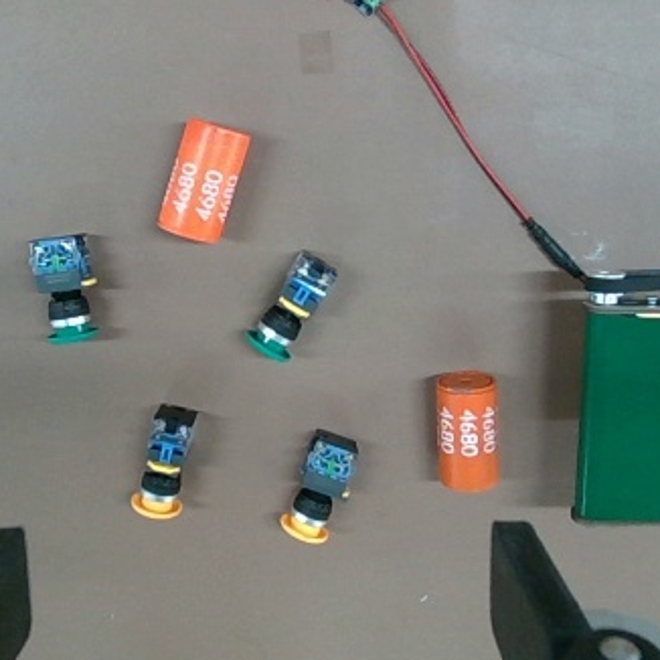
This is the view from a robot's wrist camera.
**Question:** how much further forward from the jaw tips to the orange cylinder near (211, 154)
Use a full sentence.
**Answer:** The gripper's remaining advance to be level with the orange cylinder near (211, 154) is 38.9 centimetres.

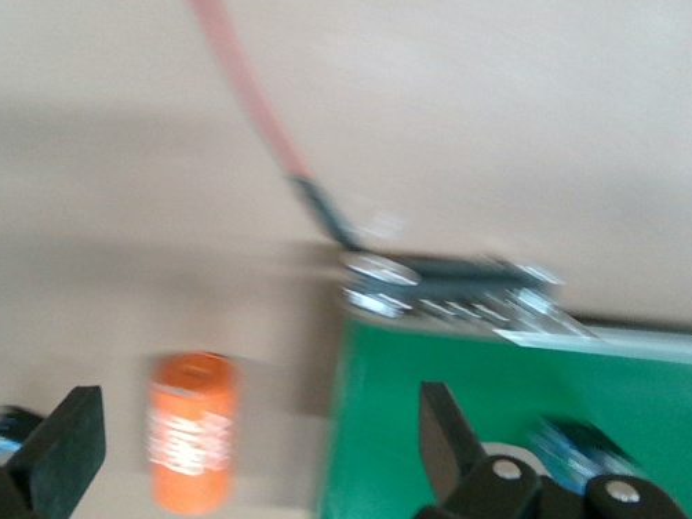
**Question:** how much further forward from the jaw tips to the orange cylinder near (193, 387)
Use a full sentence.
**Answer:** The gripper's remaining advance to be level with the orange cylinder near (193, 387) is 13.1 centimetres.

